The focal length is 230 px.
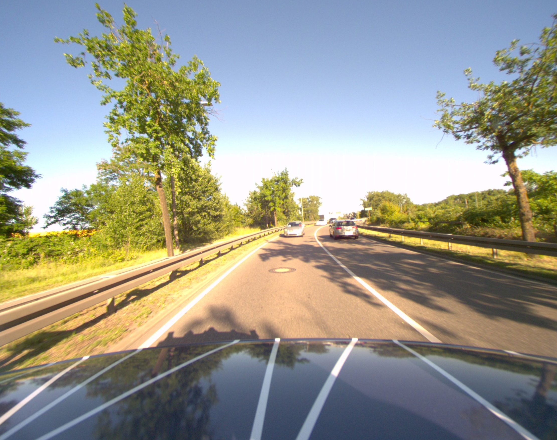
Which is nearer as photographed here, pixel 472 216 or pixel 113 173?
pixel 472 216

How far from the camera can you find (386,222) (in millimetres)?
27947

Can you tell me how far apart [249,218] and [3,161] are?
35660mm

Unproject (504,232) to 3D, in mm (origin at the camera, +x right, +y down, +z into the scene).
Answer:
(11148, 638, 11311)

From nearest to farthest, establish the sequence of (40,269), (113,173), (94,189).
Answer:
(40,269), (94,189), (113,173)

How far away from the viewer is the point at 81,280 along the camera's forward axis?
751 centimetres

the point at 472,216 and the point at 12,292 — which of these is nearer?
the point at 12,292

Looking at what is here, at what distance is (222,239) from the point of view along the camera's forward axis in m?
23.4

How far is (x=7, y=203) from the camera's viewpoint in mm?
11802

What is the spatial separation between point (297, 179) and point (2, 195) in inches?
1015

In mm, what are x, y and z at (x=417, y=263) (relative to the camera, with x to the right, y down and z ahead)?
(5006, 1575, 8185)

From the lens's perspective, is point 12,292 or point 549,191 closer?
point 12,292

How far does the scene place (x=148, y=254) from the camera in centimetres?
1400

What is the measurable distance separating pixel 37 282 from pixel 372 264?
11.2 meters

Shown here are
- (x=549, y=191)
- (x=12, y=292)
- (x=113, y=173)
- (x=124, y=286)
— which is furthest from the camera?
(x=113, y=173)

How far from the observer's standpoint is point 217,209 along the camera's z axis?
2083cm

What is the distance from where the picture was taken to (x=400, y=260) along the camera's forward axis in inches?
351

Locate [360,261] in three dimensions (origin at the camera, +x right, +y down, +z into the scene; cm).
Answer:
(320, 163, 894)

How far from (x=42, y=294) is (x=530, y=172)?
1920 cm

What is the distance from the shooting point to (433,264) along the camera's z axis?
26.4ft

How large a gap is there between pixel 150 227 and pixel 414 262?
17.8m

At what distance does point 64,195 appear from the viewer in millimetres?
19708

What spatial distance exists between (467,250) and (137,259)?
14109mm
